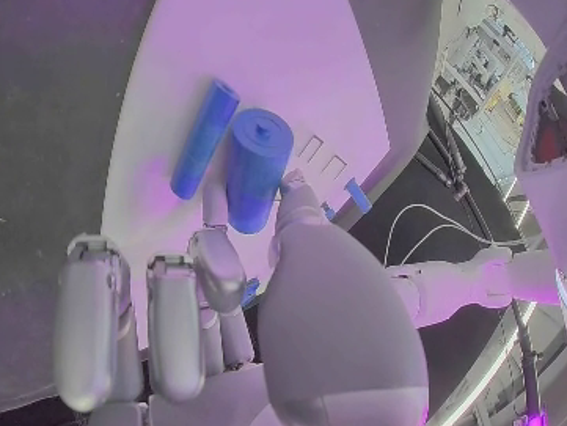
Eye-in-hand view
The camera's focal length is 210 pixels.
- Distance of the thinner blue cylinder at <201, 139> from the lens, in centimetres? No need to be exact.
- 9 centimetres
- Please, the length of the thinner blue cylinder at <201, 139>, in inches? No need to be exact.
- 2 inches
